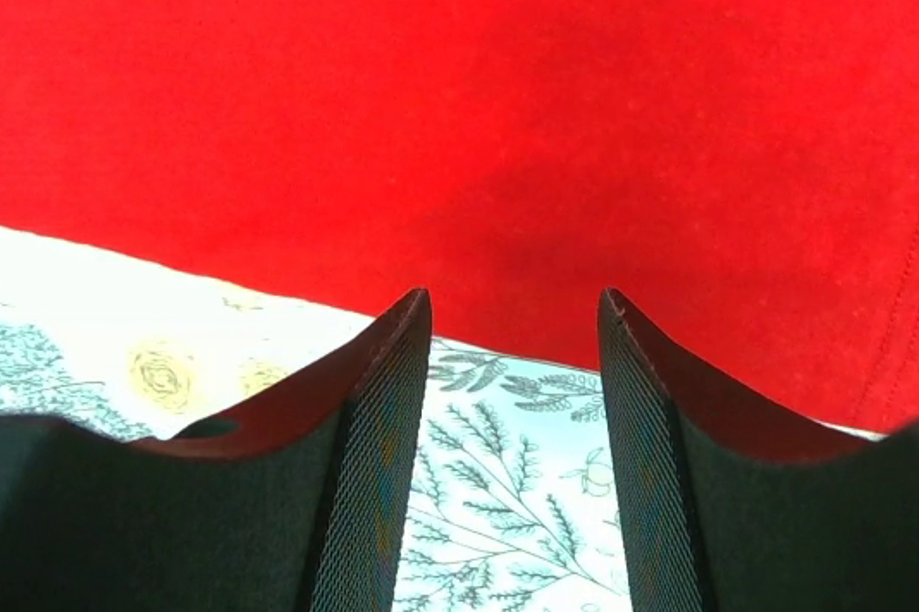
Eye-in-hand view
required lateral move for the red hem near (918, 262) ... Right.
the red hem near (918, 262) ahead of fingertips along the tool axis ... 2.4 cm.
